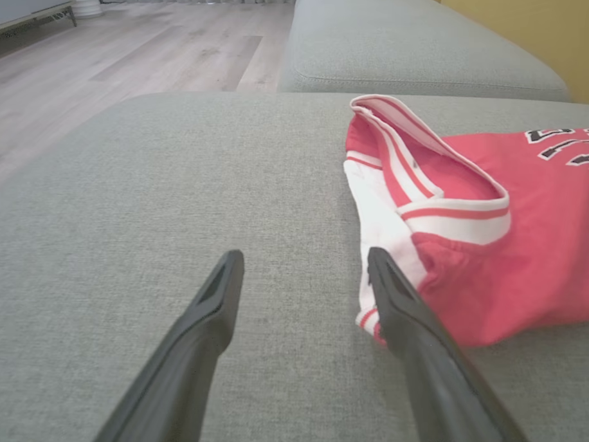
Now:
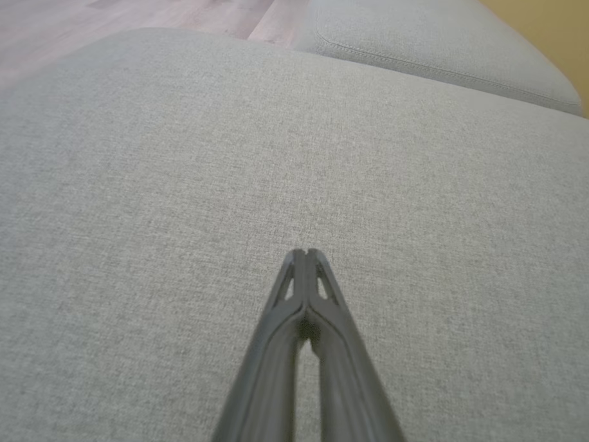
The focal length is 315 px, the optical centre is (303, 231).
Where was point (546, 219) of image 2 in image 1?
hidden
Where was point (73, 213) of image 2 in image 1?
[75, 279]
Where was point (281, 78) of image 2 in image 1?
[257, 122]
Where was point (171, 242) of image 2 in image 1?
[161, 293]
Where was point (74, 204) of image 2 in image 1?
[76, 270]
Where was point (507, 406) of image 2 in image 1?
hidden
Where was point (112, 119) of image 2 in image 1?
[106, 188]
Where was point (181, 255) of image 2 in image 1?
[170, 303]
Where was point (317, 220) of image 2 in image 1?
[294, 251]
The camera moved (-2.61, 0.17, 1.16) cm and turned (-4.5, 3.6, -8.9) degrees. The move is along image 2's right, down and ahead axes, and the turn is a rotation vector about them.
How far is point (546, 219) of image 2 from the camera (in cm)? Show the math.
In image 1: hidden, so can't triangulate
Depth by eye: about 20.7 cm
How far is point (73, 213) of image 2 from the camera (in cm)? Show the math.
In image 1: (75, 279)
Lens distortion: small
Corrected for the turn = (75, 279) rotated by (4.5, -3.6, 8.9) degrees = (42, 217)
Disparity in x = 42 - 73 = -31 px
Pixels from centre = 42 - 303 = -261 px
Depth = (focal length * move right - pixels from centre * move ahead) / disparity = (315 * (-2.61) - (-261) * 1.16) / (-31) = (-822.15 - (-302.76)) / (-31) = -519.39 / (-31) = 16.8 cm
